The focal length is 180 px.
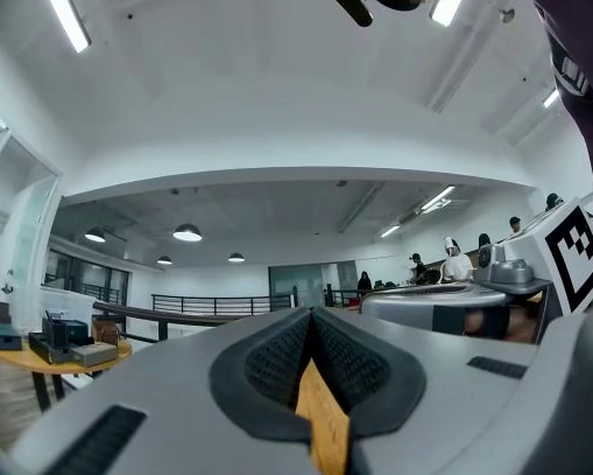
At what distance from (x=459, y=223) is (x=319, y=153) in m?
6.295

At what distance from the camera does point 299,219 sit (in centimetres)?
624.7

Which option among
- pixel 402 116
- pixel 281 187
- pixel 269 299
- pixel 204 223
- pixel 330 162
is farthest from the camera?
pixel 269 299

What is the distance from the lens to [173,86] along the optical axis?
6.138 feet

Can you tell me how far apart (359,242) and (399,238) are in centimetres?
207.7

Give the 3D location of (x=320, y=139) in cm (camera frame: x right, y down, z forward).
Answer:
(24.8, -103.7, 168.1)

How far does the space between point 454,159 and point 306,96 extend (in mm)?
2257

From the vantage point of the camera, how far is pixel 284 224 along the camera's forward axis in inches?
255.94

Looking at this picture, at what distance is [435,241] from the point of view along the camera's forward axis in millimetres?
5757

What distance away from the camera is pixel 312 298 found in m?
6.969

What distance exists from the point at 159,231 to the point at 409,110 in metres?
8.203

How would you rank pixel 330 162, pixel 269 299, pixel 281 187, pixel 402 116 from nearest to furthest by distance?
pixel 330 162 < pixel 402 116 < pixel 281 187 < pixel 269 299

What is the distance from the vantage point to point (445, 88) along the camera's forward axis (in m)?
1.722

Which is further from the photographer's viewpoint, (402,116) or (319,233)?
(319,233)

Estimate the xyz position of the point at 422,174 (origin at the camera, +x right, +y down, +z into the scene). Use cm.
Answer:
(146.9, -72.5, 168.1)

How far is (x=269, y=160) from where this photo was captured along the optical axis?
5.158ft

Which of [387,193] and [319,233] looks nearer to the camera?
[387,193]

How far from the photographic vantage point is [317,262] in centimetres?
721.3

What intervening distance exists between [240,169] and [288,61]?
1.903m

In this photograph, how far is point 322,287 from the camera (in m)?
7.099

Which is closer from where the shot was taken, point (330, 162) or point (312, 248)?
point (330, 162)

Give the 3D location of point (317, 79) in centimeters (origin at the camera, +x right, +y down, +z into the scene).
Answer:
(27.5, -238.6, 207.0)

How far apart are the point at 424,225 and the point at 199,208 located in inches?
328.33
